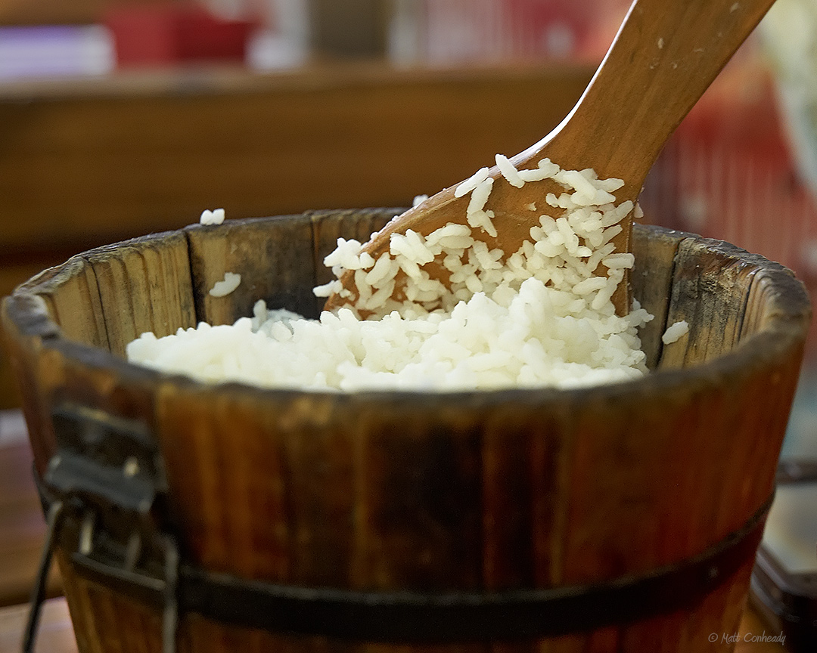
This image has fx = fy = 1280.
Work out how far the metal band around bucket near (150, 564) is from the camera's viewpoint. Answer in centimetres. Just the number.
24.3
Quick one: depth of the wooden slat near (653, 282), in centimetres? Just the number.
32.5
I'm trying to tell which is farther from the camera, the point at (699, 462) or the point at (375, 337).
point at (375, 337)
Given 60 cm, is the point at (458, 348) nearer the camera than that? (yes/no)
Yes
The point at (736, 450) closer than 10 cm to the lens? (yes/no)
No
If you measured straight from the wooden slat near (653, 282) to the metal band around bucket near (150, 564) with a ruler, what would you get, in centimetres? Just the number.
14.9
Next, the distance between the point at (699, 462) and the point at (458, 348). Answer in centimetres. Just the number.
6.4
